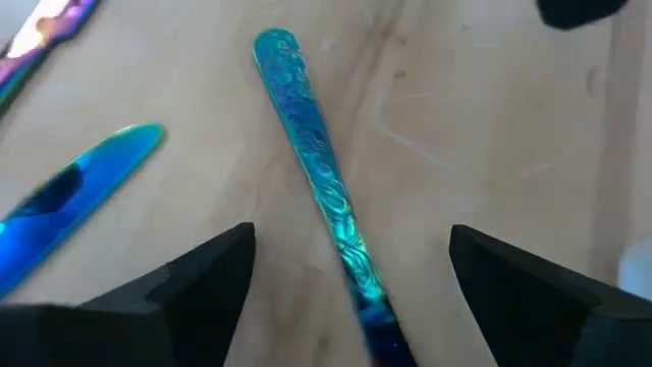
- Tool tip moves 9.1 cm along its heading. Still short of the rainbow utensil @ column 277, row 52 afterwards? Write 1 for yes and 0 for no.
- 0
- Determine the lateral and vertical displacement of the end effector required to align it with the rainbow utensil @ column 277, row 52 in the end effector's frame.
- Shift 2.9 cm left and 5.8 cm up.
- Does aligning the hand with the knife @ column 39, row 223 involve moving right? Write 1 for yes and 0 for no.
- 0
